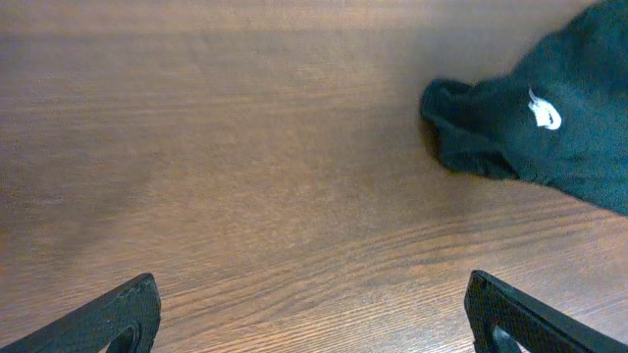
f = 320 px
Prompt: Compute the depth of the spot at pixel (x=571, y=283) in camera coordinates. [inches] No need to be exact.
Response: Around 12 in.

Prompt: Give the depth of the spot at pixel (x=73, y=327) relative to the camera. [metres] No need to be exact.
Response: Looks like 0.06 m.

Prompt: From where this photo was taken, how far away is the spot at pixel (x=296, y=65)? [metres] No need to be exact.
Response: 0.33 m from the camera.

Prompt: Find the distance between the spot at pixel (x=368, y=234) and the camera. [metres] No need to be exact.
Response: It's roughly 0.27 m from the lens.

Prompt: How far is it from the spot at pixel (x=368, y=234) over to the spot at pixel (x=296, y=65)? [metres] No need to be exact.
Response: ~0.18 m

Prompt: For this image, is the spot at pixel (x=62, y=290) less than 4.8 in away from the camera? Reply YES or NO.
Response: NO

